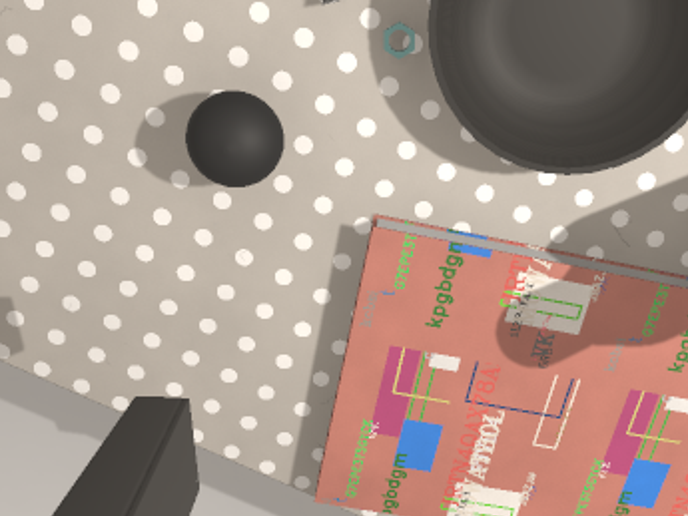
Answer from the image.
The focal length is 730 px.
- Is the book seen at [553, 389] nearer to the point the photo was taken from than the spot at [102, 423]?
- Yes.
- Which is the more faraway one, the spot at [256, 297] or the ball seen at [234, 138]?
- The spot at [256, 297].
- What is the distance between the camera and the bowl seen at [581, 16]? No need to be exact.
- 12 inches.
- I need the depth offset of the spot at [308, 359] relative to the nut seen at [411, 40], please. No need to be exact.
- 3 inches.
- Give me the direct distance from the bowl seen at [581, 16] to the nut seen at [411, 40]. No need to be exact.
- 3 inches.
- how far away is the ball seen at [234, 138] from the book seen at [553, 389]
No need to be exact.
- 7 inches.
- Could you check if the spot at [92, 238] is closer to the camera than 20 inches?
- Yes.
